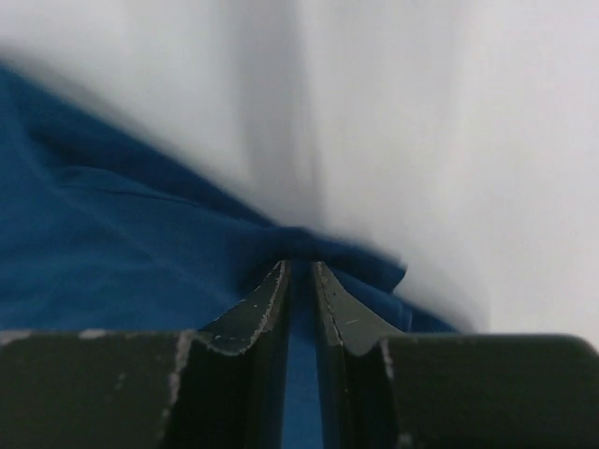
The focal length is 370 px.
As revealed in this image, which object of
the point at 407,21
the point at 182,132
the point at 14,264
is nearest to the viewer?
the point at 407,21

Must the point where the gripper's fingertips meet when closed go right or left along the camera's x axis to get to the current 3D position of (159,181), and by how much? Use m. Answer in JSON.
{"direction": "left", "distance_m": 0.064}

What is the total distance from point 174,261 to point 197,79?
7.9 cm

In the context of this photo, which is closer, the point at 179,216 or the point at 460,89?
the point at 460,89

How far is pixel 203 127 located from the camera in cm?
15.2

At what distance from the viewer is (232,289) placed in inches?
6.56

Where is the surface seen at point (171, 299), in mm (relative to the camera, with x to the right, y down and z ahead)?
(-67, 40, 182)

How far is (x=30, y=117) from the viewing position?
0.153m

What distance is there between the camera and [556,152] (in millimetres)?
143

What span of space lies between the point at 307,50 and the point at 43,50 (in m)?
0.109

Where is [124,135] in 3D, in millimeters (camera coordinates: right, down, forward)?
(-78, -37, 156)

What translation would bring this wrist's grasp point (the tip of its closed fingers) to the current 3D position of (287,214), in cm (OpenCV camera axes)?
(-0.6, -2.0, 1.4)

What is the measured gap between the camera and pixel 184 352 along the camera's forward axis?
0.033 meters

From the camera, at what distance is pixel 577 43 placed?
12.9cm

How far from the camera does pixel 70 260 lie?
0.177m

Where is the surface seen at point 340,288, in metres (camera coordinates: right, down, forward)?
(0.010, 0.020, 0.108)

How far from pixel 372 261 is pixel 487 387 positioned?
0.138 metres

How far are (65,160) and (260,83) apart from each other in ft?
0.309

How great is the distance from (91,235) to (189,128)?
2.87 inches

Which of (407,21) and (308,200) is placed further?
(308,200)

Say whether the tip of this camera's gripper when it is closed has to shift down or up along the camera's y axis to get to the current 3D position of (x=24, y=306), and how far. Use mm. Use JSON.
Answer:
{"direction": "down", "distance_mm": 29}

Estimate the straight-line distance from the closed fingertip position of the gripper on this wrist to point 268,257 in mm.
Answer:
21

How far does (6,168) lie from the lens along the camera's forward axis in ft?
0.527

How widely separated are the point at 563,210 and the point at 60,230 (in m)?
0.227

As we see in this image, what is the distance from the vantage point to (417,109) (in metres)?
0.142

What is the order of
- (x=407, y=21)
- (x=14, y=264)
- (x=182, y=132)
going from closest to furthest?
(x=407, y=21) → (x=182, y=132) → (x=14, y=264)
